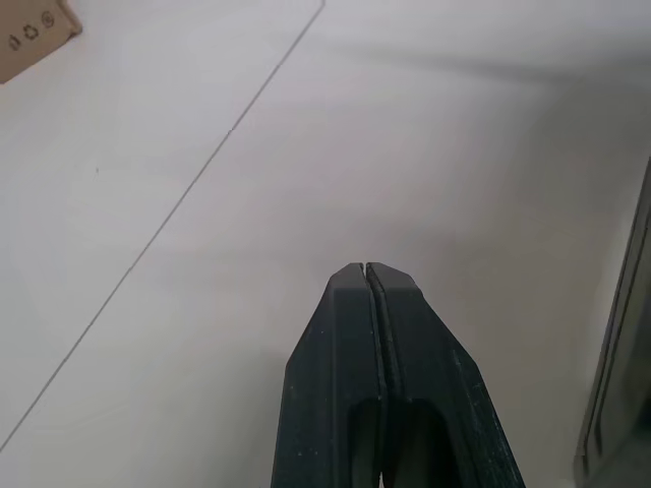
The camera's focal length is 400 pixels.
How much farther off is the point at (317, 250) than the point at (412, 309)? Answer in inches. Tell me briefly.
The point at (317, 250) is 3.7 in farther back.
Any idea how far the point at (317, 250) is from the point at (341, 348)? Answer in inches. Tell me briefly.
4.0 in
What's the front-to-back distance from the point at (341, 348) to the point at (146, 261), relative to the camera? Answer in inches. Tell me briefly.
About 4.4 in.
